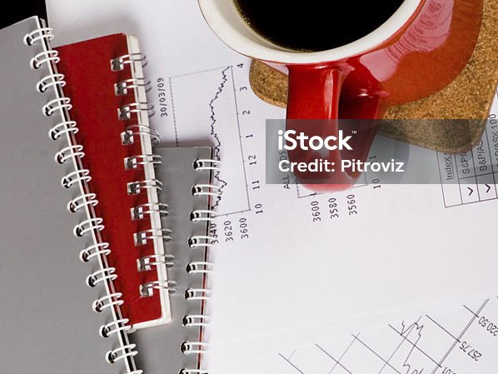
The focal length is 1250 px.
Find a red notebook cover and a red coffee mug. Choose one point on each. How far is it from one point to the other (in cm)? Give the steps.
Red notebook cover: pixel (121, 166), depth ~ 49.7 cm
Red coffee mug: pixel (387, 47), depth ~ 38.5 cm
Difference in the image plane ~ 11.1 cm
Depth difference = 49.7 - 38.5 = 11.2 cm
Total distance = sqrt(difference in the image plane**2 + depth difference**2) = sqrt(11.1**2 + 11.2**2) = 15.8 cm
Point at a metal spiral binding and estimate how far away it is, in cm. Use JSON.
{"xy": [143, 162], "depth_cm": 49.5}
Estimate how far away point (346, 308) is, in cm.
47.9
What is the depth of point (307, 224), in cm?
48.8
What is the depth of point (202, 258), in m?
0.494
